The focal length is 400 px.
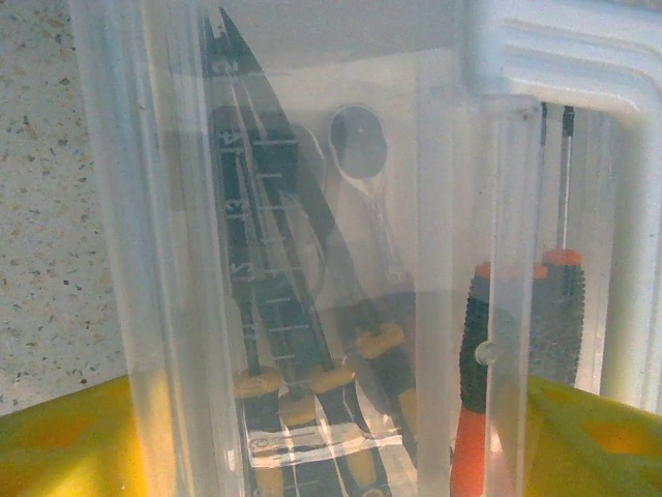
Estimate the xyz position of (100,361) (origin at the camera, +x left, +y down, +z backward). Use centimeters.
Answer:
(10.2, 5.0, -17.6)

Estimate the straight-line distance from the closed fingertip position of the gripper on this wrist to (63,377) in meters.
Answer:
0.143

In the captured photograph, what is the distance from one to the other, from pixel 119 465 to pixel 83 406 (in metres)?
0.013

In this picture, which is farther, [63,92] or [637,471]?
[63,92]

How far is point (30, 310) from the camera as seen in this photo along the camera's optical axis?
0.540 ft

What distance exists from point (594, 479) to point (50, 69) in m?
0.204

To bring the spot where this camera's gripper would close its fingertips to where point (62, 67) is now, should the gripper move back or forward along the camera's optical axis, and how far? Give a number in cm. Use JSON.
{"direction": "forward", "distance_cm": 6.2}

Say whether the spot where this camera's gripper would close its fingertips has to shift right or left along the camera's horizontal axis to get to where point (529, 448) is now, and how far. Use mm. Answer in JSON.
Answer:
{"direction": "right", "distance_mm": 39}

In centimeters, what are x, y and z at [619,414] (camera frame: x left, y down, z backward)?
(-5.1, 2.9, -7.1)

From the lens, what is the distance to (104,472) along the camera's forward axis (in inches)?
2.71

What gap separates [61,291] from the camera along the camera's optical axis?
16.7 centimetres

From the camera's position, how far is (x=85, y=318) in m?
0.172

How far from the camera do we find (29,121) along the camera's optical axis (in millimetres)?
154

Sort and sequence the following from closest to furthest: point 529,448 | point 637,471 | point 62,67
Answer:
point 637,471
point 529,448
point 62,67

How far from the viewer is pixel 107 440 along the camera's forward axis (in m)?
0.068

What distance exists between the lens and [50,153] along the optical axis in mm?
158

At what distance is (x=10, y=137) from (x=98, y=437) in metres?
0.142

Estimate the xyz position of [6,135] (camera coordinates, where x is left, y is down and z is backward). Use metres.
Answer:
(0.124, -0.043, -0.153)

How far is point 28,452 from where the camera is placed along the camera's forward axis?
0.060m

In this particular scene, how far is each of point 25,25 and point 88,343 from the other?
12.7 cm

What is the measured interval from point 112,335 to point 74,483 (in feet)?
0.422

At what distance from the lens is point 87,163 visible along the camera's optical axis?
6.41 inches

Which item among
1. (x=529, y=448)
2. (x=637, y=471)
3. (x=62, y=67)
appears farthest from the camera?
(x=62, y=67)

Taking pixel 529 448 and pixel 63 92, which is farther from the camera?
pixel 63 92

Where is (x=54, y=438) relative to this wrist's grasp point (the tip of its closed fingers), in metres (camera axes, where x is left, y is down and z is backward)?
(0.047, -0.003, 0.027)
